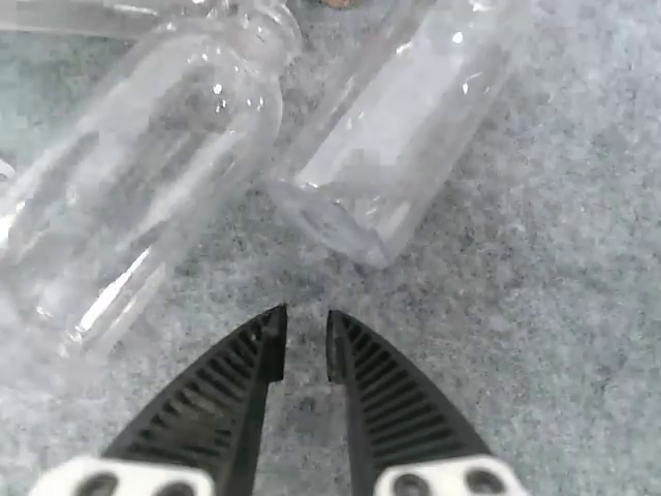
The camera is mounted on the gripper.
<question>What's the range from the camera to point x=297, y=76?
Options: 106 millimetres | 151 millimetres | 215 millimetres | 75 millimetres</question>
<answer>151 millimetres</answer>
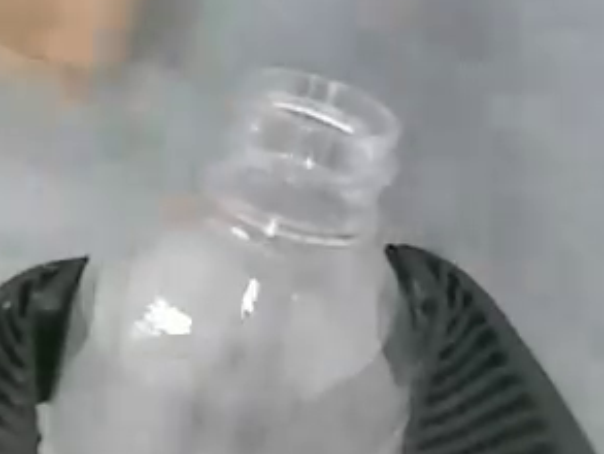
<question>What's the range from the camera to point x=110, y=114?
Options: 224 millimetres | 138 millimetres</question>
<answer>224 millimetres</answer>
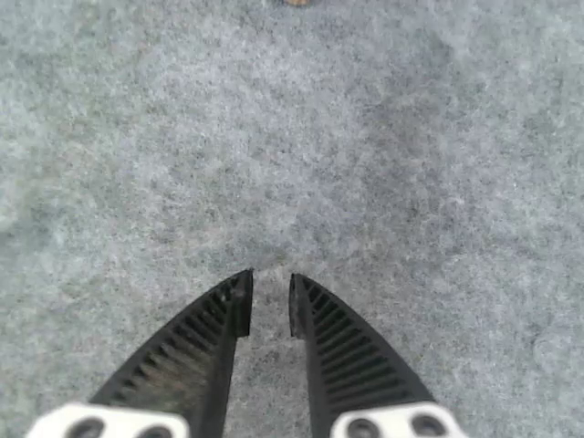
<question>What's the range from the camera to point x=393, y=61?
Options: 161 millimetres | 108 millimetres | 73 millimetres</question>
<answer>161 millimetres</answer>
